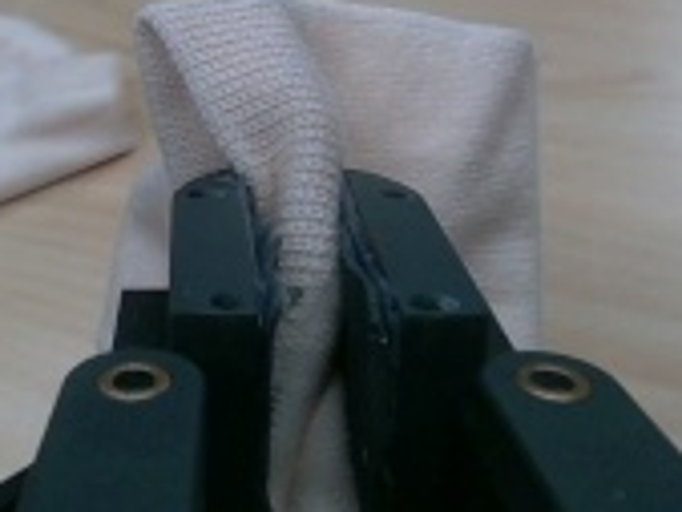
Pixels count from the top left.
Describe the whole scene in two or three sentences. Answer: A dark gripper with two jaws is pinching a fold of pale knitted fabric. The fabric rises between the jaws and spreads out behind them over a light wood-grain surface. Another pale piece of cloth is partly visible at the upper left.
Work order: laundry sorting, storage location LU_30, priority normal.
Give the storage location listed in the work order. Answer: LU_30
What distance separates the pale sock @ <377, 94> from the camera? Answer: about 5.3 inches
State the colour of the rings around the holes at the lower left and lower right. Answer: The rings are a brassy gold colour.
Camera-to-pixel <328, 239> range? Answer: about 4.0 inches
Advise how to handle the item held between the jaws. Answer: Grip gently and avoid snagging it.
